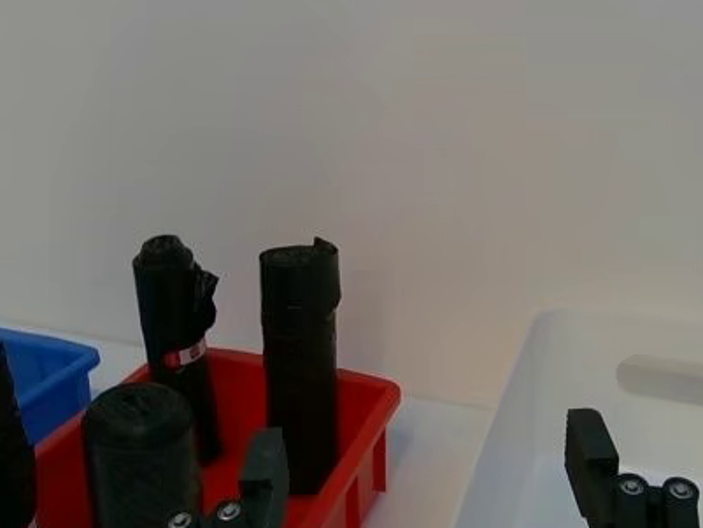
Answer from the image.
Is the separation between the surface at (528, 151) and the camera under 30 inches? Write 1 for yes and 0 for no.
1
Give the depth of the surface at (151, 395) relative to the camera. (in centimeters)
Roughly 27.8 centimeters
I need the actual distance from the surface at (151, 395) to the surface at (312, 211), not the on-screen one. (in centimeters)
Roughly 29.2 centimeters
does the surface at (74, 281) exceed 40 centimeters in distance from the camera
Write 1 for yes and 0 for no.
1
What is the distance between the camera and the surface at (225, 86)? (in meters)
Roughly 0.536 meters
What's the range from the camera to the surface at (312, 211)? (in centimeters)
Roughly 55.1 centimeters
